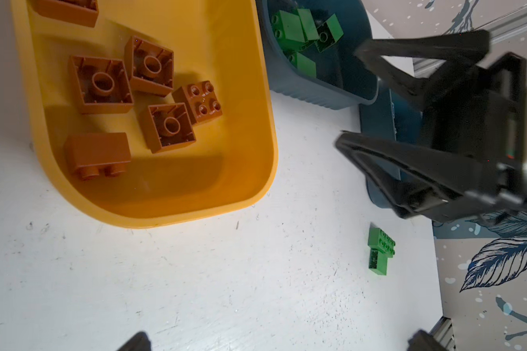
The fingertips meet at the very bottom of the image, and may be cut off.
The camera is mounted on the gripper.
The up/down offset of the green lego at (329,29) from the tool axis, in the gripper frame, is 11.2 centimeters up.
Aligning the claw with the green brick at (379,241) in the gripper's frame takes 18.2 centimeters right and 19.6 centimeters down.
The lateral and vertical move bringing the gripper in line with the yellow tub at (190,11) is 8.4 centimeters left and 11.9 centimeters up.
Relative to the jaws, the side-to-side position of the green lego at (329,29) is 8.0 centimeters right.
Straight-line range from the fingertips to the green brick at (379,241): 41.8 centimeters.
